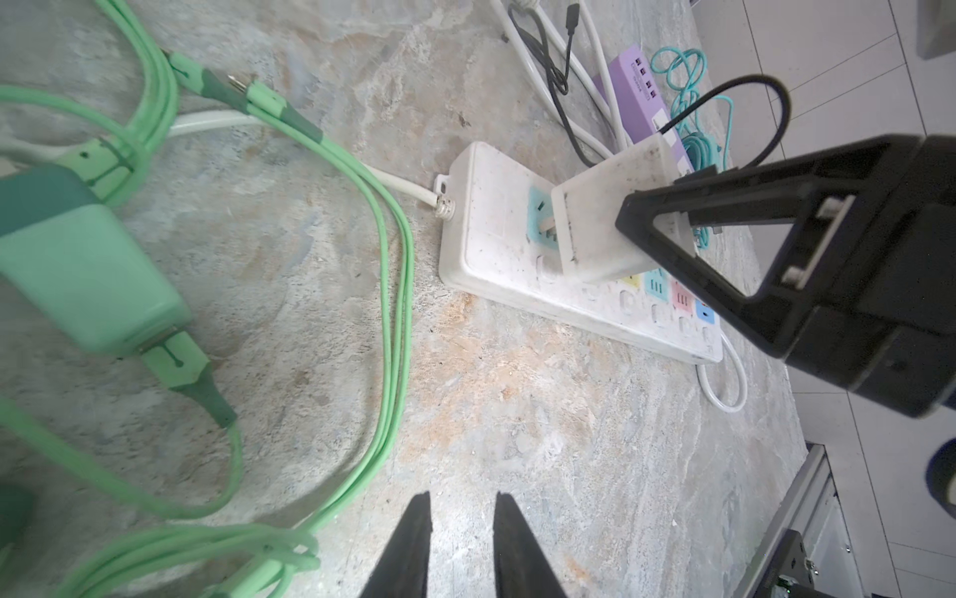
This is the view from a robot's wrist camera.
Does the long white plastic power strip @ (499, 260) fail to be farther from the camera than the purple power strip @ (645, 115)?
Yes.
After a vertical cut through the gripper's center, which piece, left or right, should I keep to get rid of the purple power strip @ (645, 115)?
Left.
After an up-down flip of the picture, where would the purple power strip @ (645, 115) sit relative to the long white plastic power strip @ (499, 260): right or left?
Right.
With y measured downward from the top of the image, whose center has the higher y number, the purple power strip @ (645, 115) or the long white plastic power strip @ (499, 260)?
The long white plastic power strip.
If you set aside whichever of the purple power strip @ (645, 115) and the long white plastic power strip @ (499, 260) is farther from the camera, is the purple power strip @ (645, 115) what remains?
No.
